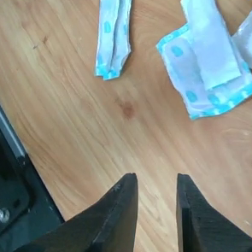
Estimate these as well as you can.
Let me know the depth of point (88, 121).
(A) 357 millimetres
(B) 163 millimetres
(A)

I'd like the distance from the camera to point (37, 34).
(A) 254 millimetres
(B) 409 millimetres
(B)

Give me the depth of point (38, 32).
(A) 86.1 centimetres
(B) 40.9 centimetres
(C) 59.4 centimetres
(B)

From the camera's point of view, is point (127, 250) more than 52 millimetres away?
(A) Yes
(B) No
(A)

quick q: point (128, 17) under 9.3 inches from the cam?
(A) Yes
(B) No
(B)

